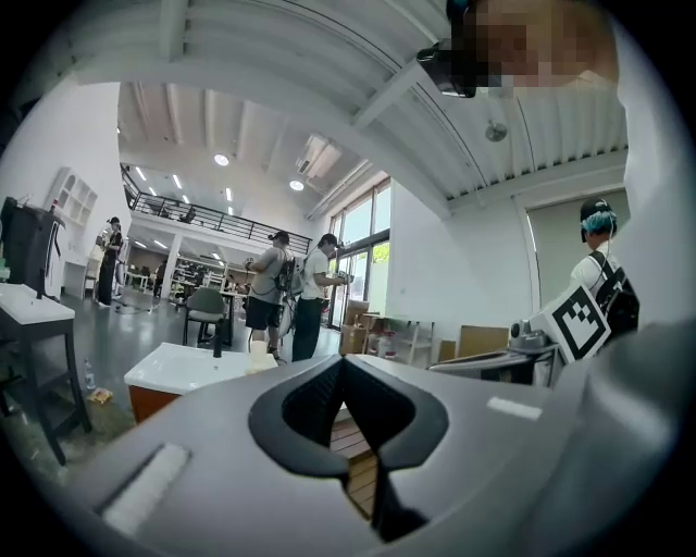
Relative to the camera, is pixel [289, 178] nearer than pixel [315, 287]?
nope
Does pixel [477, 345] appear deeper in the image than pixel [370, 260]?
nope
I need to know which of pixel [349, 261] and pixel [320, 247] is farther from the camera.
pixel [349, 261]
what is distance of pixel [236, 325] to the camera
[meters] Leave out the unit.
3.32
